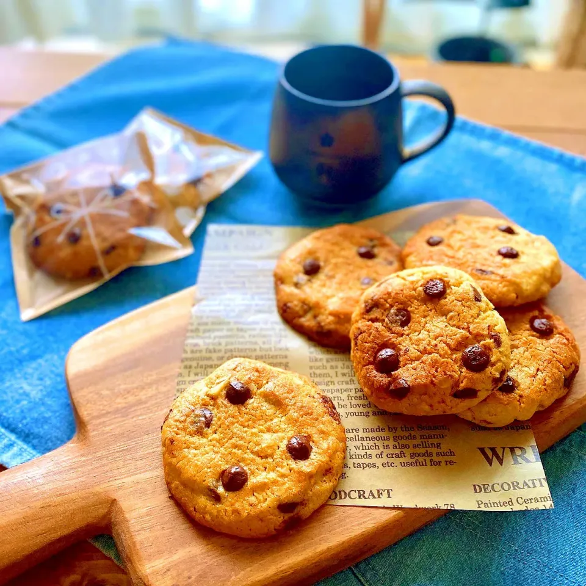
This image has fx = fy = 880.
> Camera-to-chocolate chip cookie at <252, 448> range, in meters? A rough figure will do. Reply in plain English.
It's about 0.42m away.
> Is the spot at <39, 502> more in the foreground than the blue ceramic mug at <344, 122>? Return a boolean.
True
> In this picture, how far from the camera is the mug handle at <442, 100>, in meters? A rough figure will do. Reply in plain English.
Looks like 0.54m.
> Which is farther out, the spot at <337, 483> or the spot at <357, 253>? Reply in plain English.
The more distant is the spot at <357, 253>.
